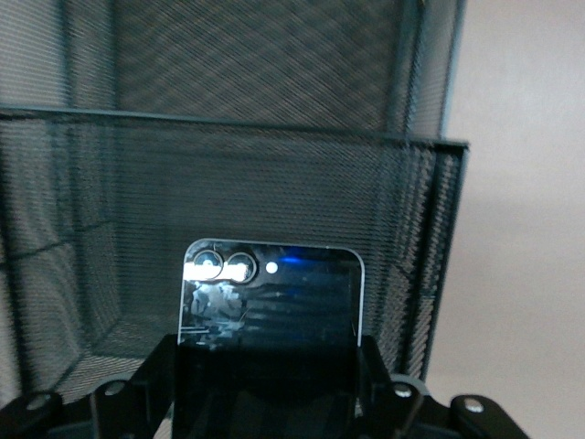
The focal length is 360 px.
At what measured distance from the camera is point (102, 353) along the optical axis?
11.81 inches

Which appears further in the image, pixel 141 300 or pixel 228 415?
pixel 141 300

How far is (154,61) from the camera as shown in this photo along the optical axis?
296 millimetres

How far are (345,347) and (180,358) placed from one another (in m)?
0.07

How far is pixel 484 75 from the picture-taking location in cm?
30.5

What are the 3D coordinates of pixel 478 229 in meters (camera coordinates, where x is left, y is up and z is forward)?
(-0.176, -0.008, 0.338)

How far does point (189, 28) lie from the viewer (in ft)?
0.95

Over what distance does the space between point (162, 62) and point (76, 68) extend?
0.07 metres

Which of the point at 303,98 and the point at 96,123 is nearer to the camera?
the point at 96,123

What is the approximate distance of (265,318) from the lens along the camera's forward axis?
5.80 inches

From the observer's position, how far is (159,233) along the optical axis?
322 millimetres

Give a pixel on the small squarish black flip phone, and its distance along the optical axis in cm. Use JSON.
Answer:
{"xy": [269, 299], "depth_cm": 14.7}

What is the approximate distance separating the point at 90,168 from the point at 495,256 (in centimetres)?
37.1

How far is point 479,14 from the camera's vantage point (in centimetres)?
29.4

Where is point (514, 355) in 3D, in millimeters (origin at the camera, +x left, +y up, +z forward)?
(-232, -142, 370)

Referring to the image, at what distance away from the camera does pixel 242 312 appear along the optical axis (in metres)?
0.15

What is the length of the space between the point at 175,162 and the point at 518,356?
39.7 cm

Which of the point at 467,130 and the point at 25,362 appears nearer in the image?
the point at 25,362
